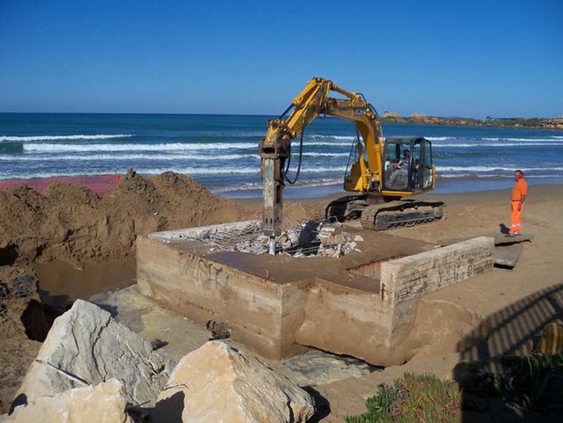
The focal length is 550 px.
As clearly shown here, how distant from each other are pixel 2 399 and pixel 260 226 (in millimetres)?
7296

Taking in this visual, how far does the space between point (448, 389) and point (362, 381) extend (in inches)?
53.3

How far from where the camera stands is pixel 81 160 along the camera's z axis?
30.9m

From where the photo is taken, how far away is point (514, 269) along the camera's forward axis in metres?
10.0

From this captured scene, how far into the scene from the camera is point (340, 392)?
597 centimetres

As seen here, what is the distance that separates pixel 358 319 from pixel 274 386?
348 cm

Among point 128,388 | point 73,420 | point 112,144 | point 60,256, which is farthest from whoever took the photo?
point 112,144

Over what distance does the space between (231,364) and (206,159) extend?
2944 cm

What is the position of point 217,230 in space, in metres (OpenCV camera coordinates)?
(-1.30, 0.38, 11.16)

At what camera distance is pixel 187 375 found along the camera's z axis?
4496 millimetres

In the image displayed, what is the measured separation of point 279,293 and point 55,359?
374 centimetres

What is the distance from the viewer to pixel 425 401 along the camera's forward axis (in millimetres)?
5008

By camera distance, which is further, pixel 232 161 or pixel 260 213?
pixel 232 161

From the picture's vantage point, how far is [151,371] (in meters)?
5.02

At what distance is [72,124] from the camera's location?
69.2 metres

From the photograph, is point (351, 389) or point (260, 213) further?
point (260, 213)

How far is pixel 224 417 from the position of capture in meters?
4.02

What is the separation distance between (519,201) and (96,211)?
9688mm

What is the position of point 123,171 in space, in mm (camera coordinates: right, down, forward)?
(-7829, -1992, 27281)

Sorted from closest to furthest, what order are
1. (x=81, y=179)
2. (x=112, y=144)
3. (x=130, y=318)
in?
1. (x=130, y=318)
2. (x=81, y=179)
3. (x=112, y=144)

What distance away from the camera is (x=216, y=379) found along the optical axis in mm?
4332

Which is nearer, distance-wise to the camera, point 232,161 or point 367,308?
point 367,308

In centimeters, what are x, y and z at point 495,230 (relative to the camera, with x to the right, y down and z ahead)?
(537, 46, 1379)
